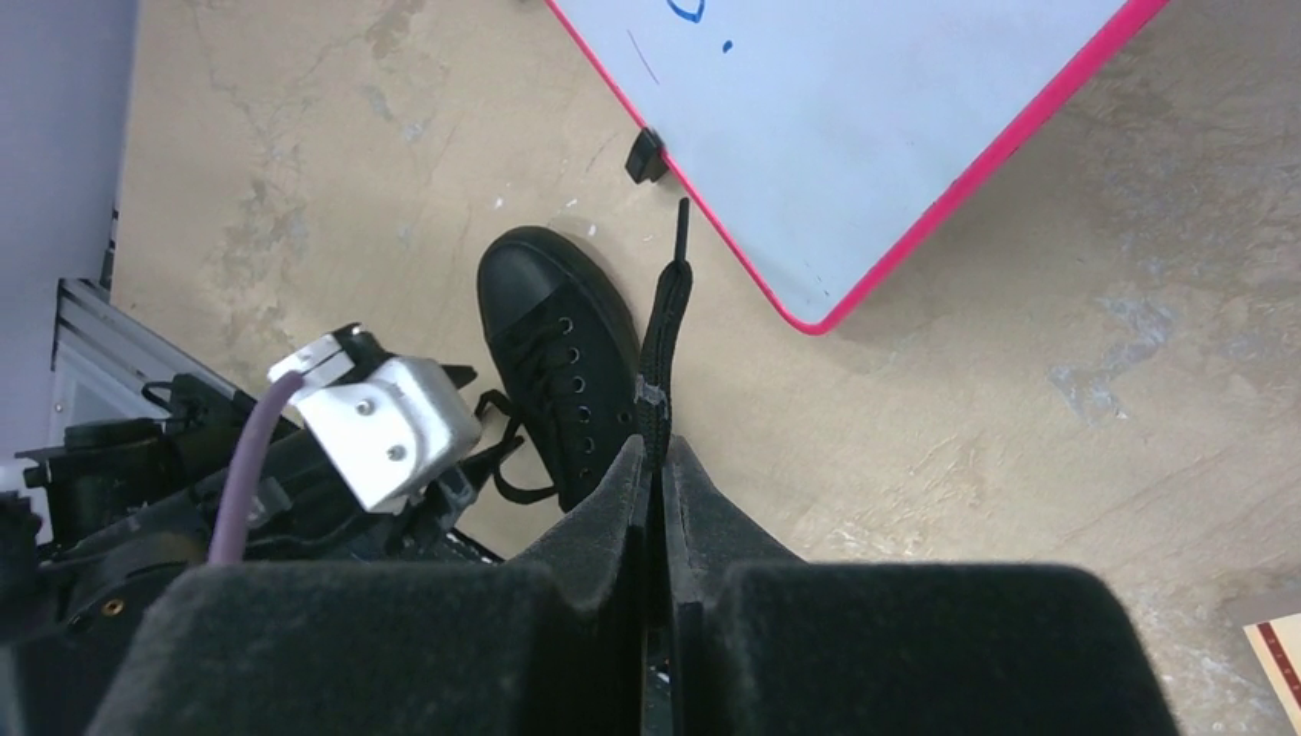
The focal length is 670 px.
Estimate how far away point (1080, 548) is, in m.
0.309
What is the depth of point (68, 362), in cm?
64.8
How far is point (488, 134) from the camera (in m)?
0.419
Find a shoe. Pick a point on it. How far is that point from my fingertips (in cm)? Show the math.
Where the fingertips would meet: pixel (655, 447), depth: about 15.0 cm
Shoe: pixel (553, 310), depth: about 36.3 cm
Forward = object depth - fingertip depth = 36.3 - 15.0 = 21.3 cm
Right of the fingertips: about -5.8 cm
Down from the fingertips: about -5.3 cm
Distance = sqrt(forward^2 + right^2 + down^2) = sqrt(21.3^2 + (-5.8)^2 + (-5.3)^2) = 22.7 cm
